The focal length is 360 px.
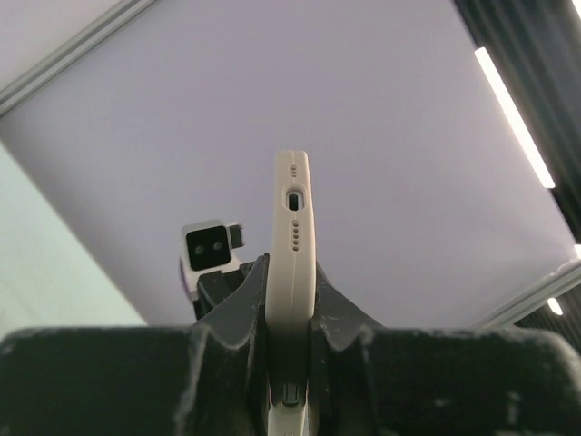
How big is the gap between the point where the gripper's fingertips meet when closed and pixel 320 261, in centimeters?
70.1

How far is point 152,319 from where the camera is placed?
851 millimetres

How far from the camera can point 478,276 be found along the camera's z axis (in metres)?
0.86

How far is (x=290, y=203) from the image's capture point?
12.1cm

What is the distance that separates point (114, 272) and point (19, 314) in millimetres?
320

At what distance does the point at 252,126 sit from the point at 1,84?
1.712 feet

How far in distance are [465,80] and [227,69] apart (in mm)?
529

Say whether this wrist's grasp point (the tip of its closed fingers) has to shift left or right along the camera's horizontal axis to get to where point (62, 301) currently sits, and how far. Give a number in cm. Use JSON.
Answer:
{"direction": "left", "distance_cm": 39.3}

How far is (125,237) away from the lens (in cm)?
81.8

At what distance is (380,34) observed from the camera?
2.509 feet

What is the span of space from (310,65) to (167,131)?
13.61 inches

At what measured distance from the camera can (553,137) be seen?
8.230 ft

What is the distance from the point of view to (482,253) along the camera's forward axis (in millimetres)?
854

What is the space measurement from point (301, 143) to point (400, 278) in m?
0.40

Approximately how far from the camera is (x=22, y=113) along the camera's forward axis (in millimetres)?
768

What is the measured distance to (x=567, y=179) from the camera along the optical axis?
2.62m

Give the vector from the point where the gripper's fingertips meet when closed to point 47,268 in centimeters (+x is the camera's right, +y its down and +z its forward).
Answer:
(-42.7, 6.5, 46.2)

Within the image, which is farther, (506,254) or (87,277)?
(506,254)

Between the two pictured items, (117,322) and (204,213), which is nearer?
(117,322)

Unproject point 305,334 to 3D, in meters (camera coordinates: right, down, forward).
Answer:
(0.003, 0.030, 0.092)

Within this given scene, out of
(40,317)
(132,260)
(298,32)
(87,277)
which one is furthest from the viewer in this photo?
(132,260)

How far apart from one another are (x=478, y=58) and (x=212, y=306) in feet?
2.65

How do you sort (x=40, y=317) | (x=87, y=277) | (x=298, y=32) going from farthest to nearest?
(x=298, y=32)
(x=87, y=277)
(x=40, y=317)

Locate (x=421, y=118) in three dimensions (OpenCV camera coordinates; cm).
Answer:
(28.8, -23.0, 79.6)

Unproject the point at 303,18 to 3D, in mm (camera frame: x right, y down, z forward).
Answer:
(21, -434, 755)

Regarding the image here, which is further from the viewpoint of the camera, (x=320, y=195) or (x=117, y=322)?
(x=320, y=195)

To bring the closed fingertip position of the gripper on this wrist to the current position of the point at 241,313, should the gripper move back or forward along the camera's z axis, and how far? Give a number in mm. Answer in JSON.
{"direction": "back", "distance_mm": 63}
